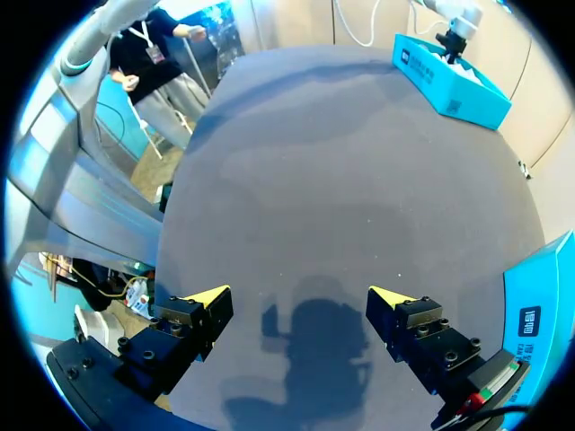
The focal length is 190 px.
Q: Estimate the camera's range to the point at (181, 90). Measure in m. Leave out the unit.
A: 0.76
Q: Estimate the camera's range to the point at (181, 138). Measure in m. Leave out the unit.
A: 0.99
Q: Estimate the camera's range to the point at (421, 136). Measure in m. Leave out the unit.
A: 0.31
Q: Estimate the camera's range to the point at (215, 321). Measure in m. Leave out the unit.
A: 0.08
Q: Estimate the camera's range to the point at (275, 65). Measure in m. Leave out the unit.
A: 0.50
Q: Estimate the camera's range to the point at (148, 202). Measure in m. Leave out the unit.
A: 0.57
